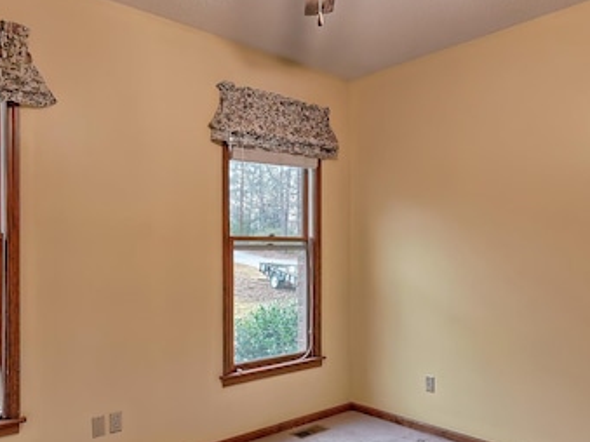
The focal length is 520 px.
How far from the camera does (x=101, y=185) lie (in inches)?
117

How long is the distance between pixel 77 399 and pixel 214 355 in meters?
0.87

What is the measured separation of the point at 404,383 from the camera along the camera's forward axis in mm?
3749

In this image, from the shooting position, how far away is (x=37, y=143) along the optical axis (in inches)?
108

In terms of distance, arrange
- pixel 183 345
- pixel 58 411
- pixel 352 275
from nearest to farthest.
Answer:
pixel 58 411 < pixel 183 345 < pixel 352 275

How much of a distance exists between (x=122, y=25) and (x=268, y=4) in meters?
0.84

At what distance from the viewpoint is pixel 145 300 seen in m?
3.08

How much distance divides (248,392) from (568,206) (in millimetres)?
2361

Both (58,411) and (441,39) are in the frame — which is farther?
(441,39)

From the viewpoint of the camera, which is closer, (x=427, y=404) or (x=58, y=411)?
(x=58, y=411)

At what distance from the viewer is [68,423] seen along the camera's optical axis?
9.04 feet

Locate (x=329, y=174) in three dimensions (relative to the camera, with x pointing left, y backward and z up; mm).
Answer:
(-284, -4147, 351)

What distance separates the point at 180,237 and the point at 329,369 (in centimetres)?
165

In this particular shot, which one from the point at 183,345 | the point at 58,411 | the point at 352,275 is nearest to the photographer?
the point at 58,411

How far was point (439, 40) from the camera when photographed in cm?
350

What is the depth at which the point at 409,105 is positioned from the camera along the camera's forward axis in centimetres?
386

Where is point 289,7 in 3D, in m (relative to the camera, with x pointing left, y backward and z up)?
(0.02, -3.07, 1.20)

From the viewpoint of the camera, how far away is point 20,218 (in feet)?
8.78

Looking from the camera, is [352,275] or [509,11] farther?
[352,275]

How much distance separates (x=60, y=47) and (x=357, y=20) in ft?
5.47

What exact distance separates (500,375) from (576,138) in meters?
1.50

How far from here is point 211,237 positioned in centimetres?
341

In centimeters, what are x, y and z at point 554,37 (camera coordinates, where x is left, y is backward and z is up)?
(-152, -307, 106)
